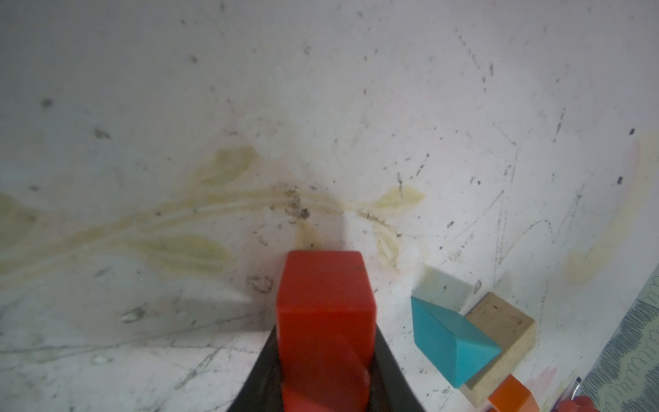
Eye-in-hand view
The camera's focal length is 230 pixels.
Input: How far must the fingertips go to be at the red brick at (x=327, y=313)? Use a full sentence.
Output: The gap from the gripper tips to the red brick at (x=327, y=313) is around 3.5 cm.
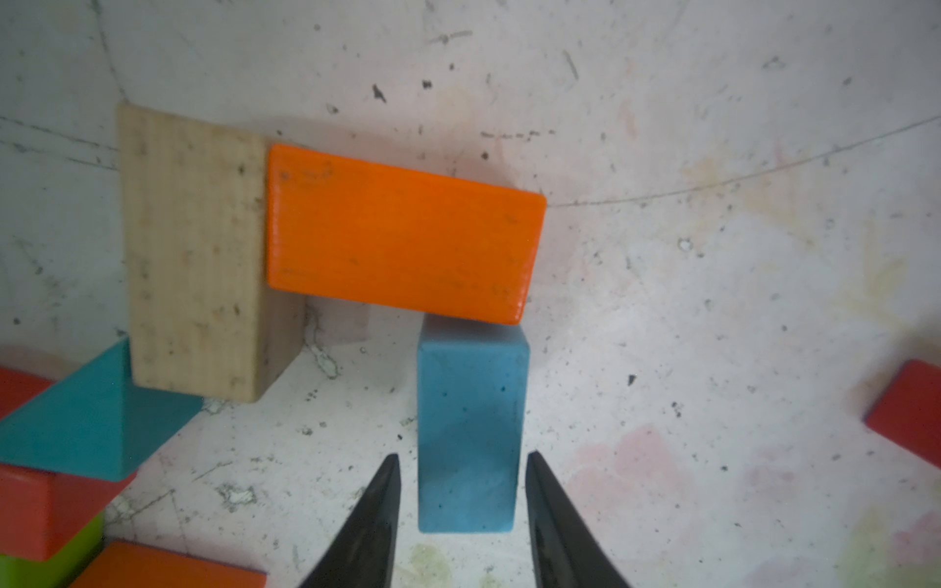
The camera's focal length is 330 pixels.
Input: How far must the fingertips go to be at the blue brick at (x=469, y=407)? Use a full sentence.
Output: The gap from the gripper tips to the blue brick at (x=469, y=407) is around 2.3 cm.
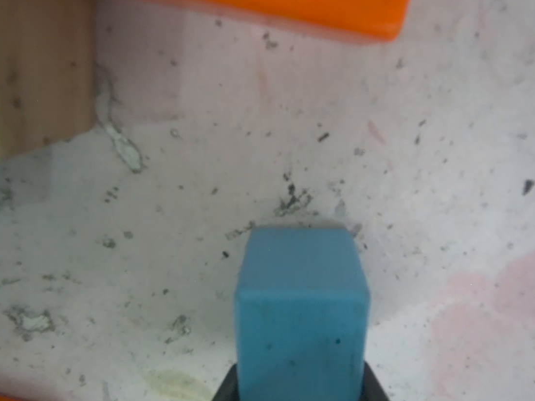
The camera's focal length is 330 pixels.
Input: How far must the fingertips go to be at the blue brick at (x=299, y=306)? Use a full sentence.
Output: The gap from the gripper tips to the blue brick at (x=299, y=306) is around 4.0 cm.
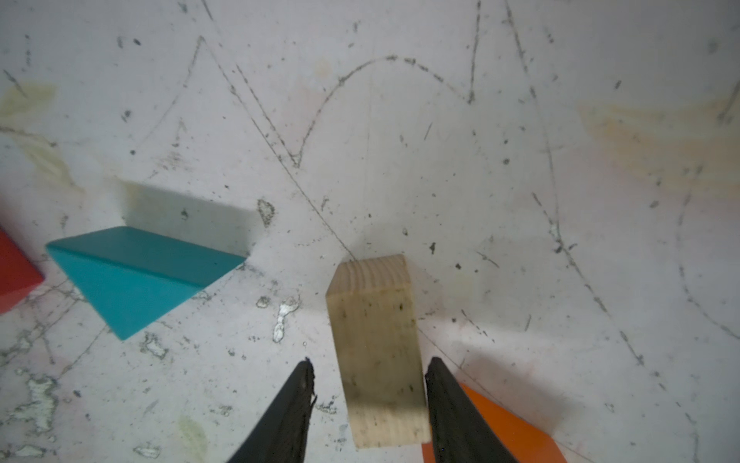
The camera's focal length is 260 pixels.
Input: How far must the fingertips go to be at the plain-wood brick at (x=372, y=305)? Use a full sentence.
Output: The gap from the gripper tips to the plain-wood brick at (x=372, y=305) is around 3.2 cm.
